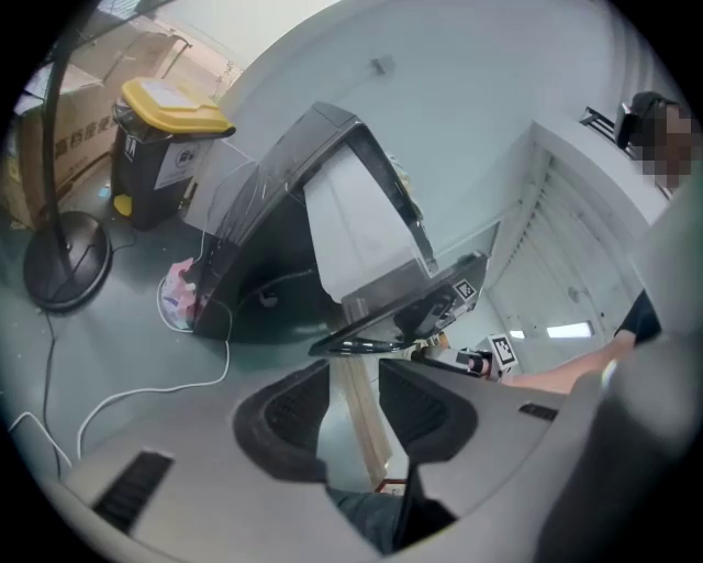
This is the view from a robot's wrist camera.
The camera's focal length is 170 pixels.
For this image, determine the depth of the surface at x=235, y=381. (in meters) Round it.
0.55
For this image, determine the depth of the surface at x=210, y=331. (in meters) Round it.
0.50
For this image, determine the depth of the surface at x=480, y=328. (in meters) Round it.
4.41
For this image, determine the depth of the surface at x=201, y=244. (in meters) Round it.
0.68
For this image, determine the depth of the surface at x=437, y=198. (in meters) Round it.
1.22
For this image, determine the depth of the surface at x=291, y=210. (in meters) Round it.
0.23
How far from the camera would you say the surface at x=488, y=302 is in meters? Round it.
4.55
